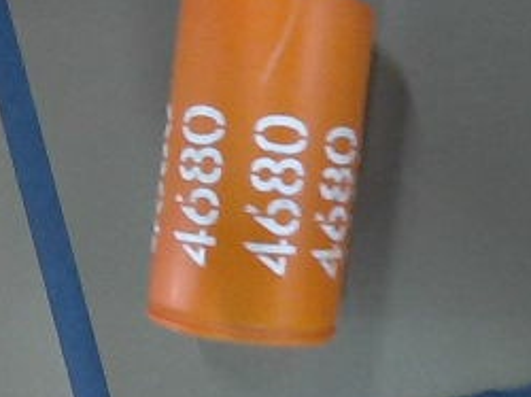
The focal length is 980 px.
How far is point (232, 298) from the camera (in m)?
0.224
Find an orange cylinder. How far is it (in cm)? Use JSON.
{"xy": [264, 139], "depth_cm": 22.0}
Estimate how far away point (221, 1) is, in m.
0.220
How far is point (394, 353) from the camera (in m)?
0.263
